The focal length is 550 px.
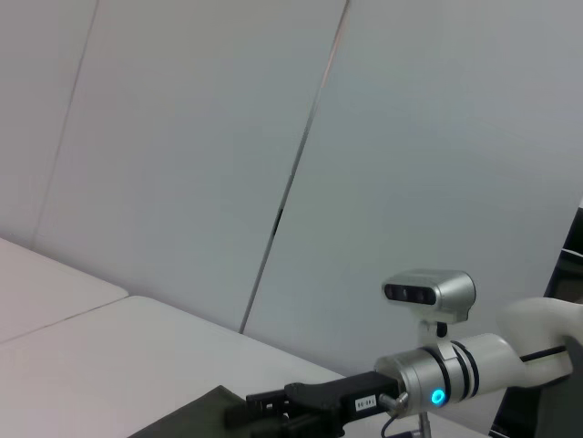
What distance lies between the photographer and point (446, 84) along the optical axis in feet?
2.470

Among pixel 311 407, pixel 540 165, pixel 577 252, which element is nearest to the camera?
pixel 311 407

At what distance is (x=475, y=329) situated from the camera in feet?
2.552

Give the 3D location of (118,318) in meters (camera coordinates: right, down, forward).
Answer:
(-0.223, 0.128, 0.749)

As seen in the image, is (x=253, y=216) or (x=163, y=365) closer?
(x=163, y=365)

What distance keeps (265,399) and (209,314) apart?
1.301ft

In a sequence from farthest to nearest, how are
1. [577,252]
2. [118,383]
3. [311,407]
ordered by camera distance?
[577,252]
[118,383]
[311,407]

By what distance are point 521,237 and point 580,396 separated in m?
0.475

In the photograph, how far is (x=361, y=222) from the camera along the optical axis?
0.794 m

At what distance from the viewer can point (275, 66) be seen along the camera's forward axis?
0.798 m

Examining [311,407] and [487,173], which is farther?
[487,173]

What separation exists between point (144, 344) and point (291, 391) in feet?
0.929

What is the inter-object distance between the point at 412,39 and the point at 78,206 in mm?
562

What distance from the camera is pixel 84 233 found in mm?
890

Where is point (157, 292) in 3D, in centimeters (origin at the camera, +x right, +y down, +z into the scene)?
(-20.0, 10.9, 86.8)

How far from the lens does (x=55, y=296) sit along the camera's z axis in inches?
29.63

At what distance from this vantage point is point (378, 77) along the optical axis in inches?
30.29

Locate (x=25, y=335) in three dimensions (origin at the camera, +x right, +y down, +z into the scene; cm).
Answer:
(-28.6, 12.4, 61.6)

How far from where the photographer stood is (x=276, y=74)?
0.798 metres

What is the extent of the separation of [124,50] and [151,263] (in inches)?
12.85

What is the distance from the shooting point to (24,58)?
0.886 meters

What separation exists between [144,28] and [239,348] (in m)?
0.492

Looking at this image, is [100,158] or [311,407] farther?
[100,158]
